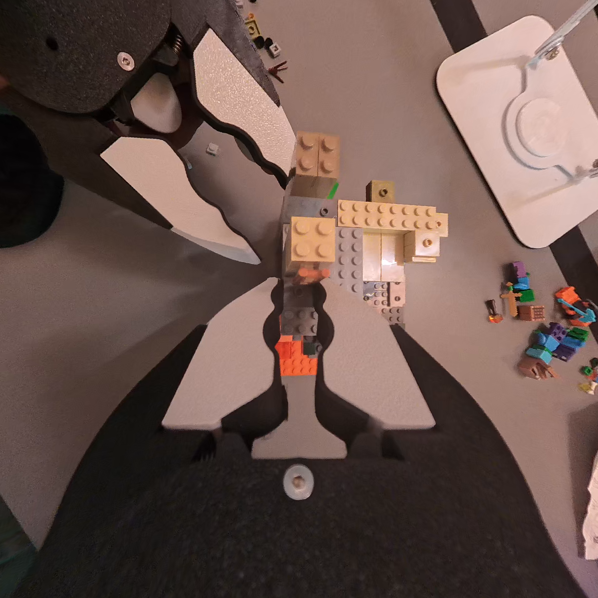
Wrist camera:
Of the two, the spot at pixel (438, 177) and the spot at pixel (359, 265), which is closest to the camera?
Answer:
the spot at pixel (359, 265)
How far off is the spot at pixel (275, 136) from whoever took this picture?
Answer:
roughly 13.8cm
I'm checking: the spot at pixel (70, 361) further than 51cm from the camera? Yes or no?
Answer:
no
Estimate the distance from the camera to the spot at pixel (169, 239).
Answer:
roughly 23.1cm
What's the depth to the spot at pixel (404, 22)?
Answer:
roughly 26.9cm
